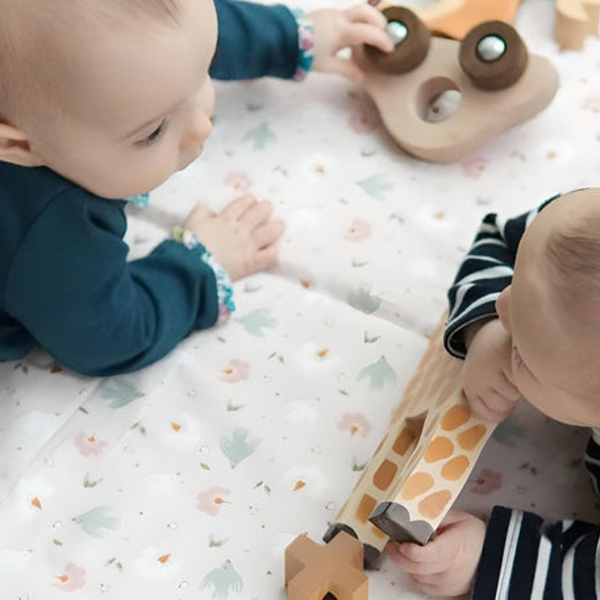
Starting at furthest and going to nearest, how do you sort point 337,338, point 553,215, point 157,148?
point 337,338 → point 157,148 → point 553,215

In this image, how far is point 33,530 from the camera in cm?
94

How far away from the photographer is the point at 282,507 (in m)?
0.95

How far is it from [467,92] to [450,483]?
0.42 m

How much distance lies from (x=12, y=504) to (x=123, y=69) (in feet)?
1.25

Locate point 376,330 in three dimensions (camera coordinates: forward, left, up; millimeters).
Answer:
(1039, -67, -27)

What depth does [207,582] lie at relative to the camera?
3.02 ft

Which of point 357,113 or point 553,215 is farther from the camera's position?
point 357,113

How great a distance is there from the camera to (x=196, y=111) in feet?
2.80

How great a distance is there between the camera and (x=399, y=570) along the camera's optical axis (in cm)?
92

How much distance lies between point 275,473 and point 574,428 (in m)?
0.25

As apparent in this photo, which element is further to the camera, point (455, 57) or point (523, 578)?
point (455, 57)

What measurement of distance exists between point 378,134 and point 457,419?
382mm

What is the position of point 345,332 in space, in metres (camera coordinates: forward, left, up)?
(1.04, -0.04, -0.03)

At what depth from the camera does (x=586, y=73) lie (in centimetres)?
119

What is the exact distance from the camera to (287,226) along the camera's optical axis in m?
1.11

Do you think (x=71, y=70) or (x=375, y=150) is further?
(x=375, y=150)

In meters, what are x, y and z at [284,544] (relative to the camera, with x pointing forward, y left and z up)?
(0.93, 0.01, -0.19)

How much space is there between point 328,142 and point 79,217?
36cm

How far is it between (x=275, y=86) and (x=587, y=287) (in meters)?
0.60

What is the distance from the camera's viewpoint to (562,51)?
3.96 ft

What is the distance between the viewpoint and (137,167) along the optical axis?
849 mm

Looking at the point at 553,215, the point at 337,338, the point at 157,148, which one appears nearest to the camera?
the point at 553,215
